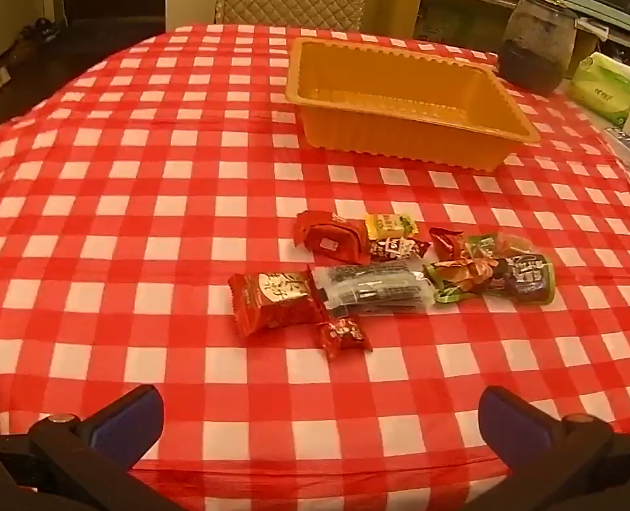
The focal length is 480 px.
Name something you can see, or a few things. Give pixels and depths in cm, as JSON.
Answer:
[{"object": "snacks", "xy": [386, 272], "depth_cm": 36.2}]

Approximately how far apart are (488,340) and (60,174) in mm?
427

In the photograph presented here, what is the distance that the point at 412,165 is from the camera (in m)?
0.512

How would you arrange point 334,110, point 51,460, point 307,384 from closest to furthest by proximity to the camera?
point 51,460 → point 307,384 → point 334,110

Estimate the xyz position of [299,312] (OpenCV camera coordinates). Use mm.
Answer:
(-11, 40, 333)

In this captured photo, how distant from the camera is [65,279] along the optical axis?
1.129 ft

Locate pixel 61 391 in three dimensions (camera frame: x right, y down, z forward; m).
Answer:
(-0.169, 0.089, 0.280)

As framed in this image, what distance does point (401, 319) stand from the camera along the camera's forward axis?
1.172 ft

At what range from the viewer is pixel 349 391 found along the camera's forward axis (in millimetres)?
310

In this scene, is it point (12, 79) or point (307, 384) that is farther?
point (12, 79)

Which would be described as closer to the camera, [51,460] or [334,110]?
[51,460]

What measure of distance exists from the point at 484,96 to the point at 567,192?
17.0 cm

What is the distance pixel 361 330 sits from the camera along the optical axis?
1.096ft

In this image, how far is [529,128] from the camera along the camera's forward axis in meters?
0.481

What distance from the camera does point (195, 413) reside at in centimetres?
28.4

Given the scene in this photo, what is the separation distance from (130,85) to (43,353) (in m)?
0.415

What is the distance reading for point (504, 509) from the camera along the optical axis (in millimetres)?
61

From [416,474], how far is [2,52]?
9.865 feet
